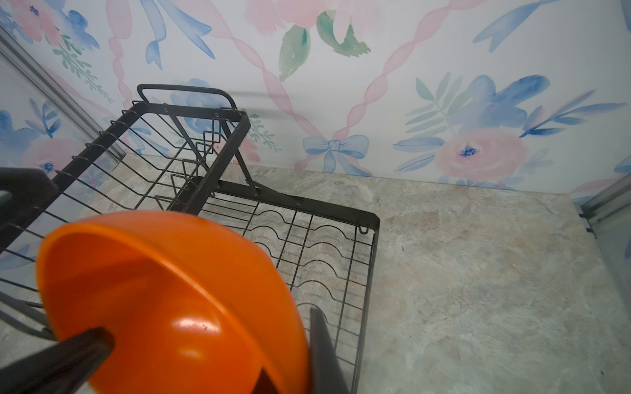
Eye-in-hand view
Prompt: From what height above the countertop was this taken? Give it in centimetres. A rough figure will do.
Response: 42 centimeters

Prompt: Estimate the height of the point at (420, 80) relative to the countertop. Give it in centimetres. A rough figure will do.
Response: 21 centimeters

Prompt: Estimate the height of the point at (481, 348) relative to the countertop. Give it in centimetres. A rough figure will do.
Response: 0 centimeters

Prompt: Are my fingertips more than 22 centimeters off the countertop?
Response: yes

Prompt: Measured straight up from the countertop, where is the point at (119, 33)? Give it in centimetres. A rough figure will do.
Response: 29 centimeters

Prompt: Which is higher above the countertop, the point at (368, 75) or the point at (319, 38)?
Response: the point at (319, 38)

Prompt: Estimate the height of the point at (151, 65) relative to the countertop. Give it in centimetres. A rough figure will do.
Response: 24 centimeters

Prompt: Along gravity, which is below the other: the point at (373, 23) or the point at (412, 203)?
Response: the point at (412, 203)

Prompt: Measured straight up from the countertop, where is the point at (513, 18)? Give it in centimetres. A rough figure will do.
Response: 28 centimeters

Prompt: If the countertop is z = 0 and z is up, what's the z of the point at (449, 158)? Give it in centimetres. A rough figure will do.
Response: 6 centimeters

